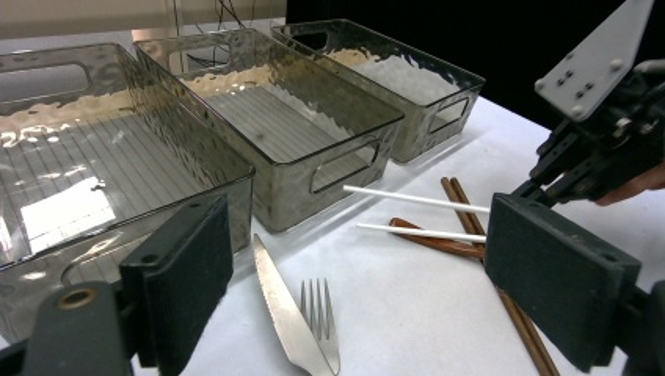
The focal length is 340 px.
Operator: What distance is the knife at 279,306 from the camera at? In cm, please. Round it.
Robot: Roughly 22 cm.
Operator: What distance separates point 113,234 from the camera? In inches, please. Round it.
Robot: About 7 in.
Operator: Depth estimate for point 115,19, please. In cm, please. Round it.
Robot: Maybe 93 cm.
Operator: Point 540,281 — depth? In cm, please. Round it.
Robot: The depth is 8 cm.
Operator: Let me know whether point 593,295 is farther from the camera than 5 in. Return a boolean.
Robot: False
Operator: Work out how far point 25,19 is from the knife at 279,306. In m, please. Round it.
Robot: 1.06 m or so.
